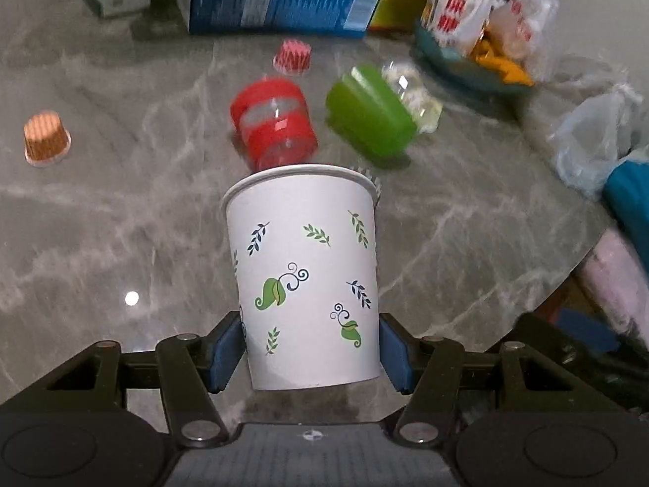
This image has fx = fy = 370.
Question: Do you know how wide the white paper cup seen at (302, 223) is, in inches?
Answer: 2.0 inches.

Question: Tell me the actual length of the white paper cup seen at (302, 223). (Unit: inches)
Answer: 3.1 inches.

